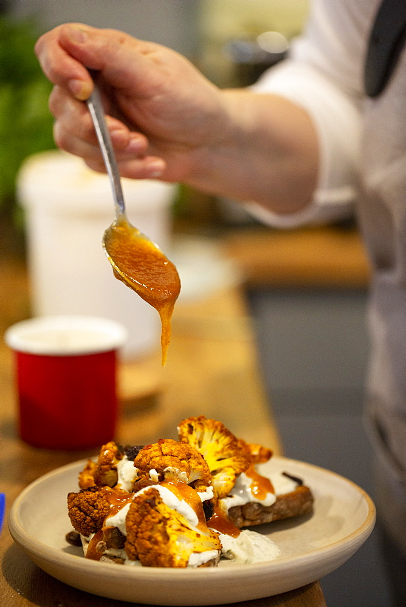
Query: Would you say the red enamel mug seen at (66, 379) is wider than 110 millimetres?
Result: No.
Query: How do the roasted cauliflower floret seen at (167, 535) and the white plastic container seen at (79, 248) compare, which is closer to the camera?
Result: The roasted cauliflower floret.
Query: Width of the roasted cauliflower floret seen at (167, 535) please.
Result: 50 millimetres.
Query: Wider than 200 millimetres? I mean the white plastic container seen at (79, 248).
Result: No.
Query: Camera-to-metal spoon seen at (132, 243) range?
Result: 684 millimetres.
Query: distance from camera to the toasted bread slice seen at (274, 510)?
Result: 623 millimetres.
